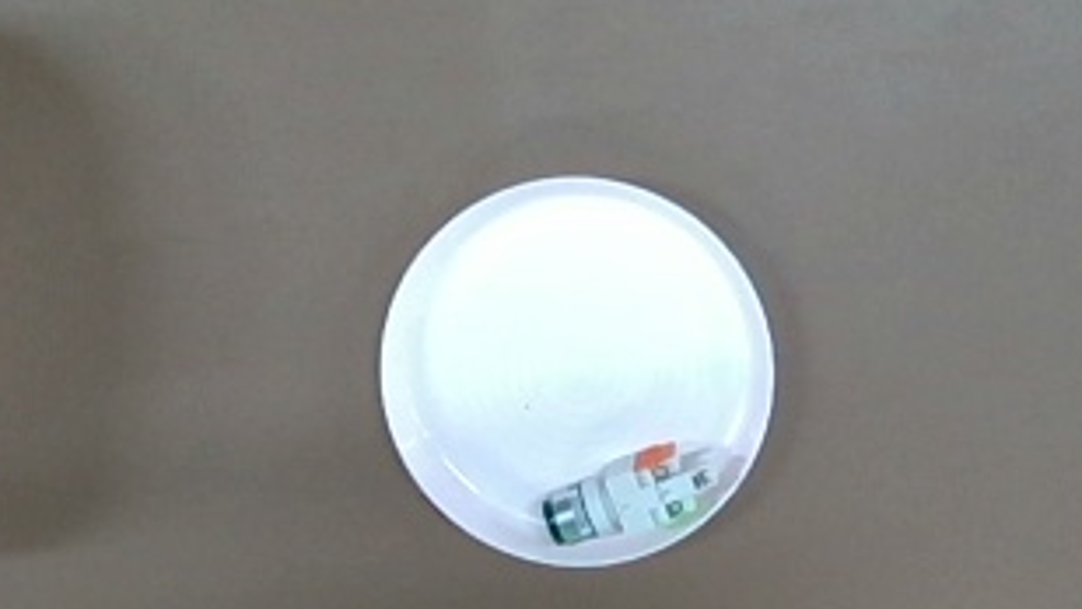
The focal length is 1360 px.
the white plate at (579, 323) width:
7.2 inches
